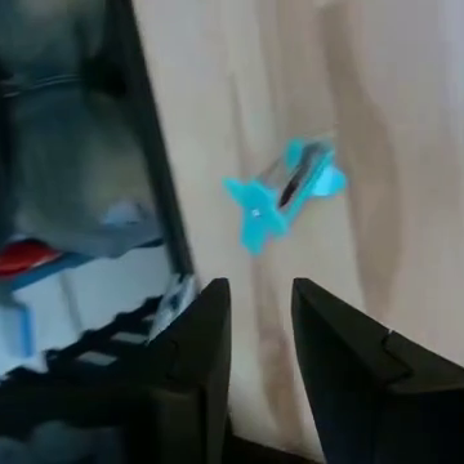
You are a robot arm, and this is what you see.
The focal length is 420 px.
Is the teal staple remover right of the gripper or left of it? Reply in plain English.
The teal staple remover is positioned to the gripper's right.
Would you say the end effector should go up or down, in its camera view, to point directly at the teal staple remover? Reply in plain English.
To be aimed dead at the teal staple remover, I should move in my camera view up.
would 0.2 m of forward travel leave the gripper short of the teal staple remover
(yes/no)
no
